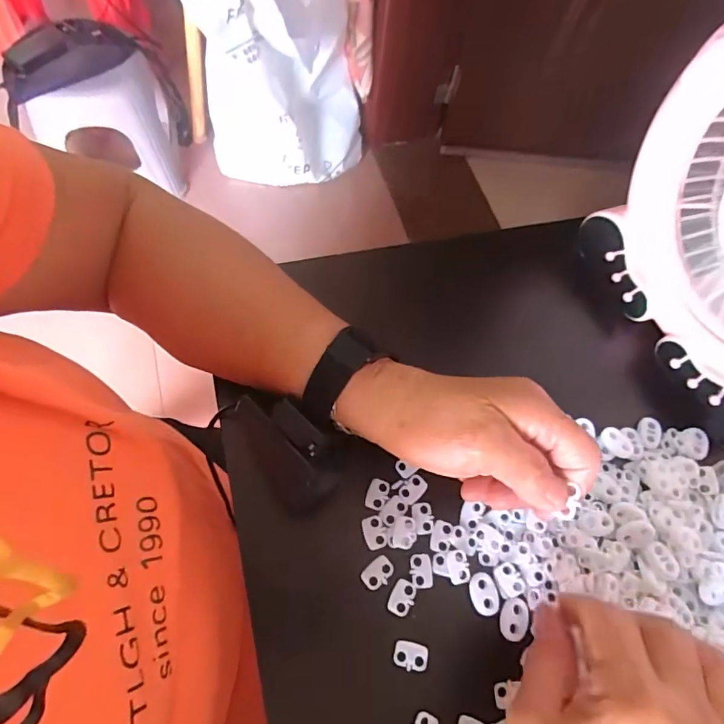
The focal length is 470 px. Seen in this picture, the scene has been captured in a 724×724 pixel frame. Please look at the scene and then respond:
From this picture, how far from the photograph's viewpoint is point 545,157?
59.32 inches

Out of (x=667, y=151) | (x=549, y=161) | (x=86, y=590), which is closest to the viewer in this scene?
(x=86, y=590)

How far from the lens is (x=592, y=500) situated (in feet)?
1.000

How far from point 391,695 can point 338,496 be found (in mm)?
108

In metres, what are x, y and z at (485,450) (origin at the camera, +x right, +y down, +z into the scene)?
(0.056, 0.040, 0.213)

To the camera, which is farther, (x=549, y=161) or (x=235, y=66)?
(x=549, y=161)

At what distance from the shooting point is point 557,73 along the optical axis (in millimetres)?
1324

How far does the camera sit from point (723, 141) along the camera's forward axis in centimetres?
33.5

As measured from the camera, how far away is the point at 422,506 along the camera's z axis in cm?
29.7

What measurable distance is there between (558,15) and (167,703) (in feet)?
5.106

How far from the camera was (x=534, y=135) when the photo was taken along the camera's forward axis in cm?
145.5

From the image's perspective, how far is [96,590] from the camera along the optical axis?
0.657 feet

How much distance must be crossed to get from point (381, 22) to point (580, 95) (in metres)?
0.619

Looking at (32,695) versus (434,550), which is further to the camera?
(434,550)

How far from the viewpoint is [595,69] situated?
1295 millimetres

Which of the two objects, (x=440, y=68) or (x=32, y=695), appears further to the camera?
(x=440, y=68)

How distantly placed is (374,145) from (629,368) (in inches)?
52.78

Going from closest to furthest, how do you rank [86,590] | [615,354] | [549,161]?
[86,590], [615,354], [549,161]

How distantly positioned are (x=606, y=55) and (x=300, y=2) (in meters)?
0.860

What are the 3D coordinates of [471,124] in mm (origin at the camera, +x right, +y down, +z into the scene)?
(334, -726, 1448)

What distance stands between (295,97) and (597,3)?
799 mm

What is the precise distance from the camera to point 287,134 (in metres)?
1.243

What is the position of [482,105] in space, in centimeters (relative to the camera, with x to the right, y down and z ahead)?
(35.7, -75.9, 139.9)
